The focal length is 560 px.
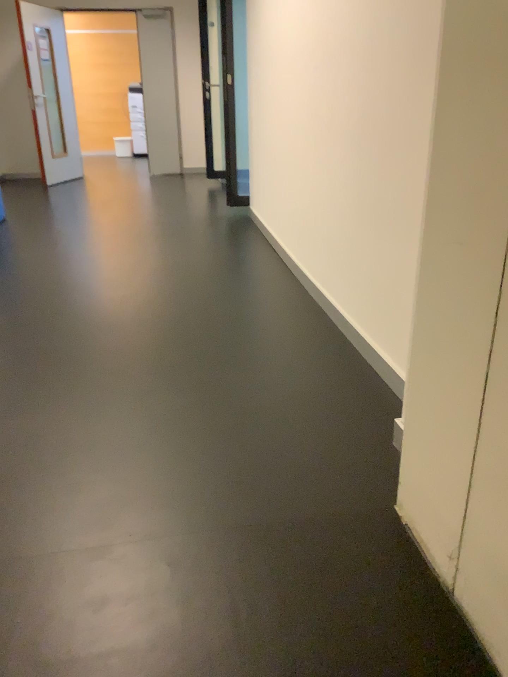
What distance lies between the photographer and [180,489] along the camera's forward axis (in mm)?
1485

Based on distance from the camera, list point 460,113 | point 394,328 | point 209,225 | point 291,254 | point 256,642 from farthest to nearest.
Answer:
point 209,225, point 291,254, point 394,328, point 256,642, point 460,113

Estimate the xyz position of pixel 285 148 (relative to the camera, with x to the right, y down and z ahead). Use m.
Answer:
(0.19, -1.07, 3.29)

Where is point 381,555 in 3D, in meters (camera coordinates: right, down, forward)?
(0.28, 0.50, 1.25)

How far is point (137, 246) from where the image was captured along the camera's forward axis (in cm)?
396

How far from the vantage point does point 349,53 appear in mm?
2135

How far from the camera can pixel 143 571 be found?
1.22m

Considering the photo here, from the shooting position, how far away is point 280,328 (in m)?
2.51

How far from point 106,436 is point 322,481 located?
682 mm

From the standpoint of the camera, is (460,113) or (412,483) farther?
(412,483)

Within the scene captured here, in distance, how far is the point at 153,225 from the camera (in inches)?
181

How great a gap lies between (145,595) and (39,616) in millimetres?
208

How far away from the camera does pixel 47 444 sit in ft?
5.55

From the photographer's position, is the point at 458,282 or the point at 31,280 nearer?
the point at 458,282

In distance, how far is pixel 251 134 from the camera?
173 inches

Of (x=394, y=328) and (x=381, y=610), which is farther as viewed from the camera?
(x=394, y=328)

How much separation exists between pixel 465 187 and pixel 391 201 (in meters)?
0.90

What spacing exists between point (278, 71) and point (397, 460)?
105 inches

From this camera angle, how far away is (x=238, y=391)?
1.98m

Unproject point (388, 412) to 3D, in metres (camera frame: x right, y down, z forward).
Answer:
(0.44, 0.26, 1.81)

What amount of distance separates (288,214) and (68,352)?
159 centimetres

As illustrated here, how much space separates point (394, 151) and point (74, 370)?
1395 mm

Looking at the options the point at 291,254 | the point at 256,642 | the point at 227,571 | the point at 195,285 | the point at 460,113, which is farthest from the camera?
the point at 291,254
